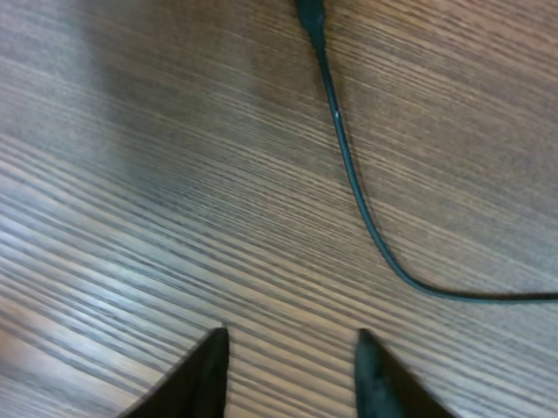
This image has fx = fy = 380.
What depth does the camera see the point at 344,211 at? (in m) Depth: 0.19 metres.
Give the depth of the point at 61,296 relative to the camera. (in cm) Roughly 22 centimetres.
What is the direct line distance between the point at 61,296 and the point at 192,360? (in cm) Around 18 centimetres.
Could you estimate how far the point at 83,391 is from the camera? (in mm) It's 231 millimetres away.
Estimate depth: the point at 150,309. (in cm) About 21 centimetres.
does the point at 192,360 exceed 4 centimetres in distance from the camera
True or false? True.
